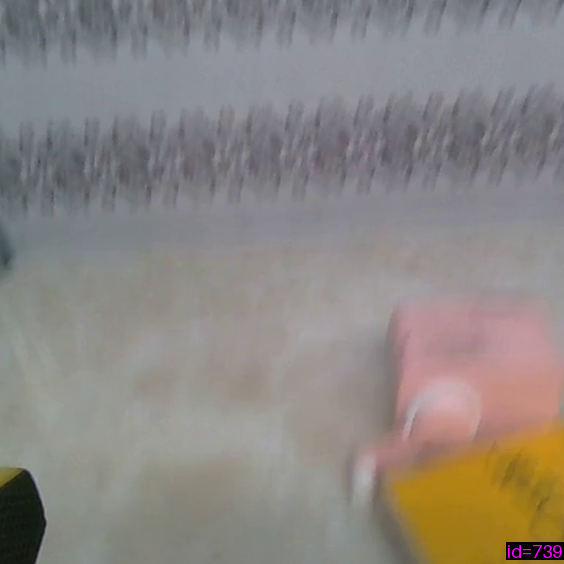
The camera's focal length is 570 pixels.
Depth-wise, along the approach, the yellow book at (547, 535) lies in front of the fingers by 9.0 centimeters.
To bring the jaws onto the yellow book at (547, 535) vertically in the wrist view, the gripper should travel 11.3 centimeters down.
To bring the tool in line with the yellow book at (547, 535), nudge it right.
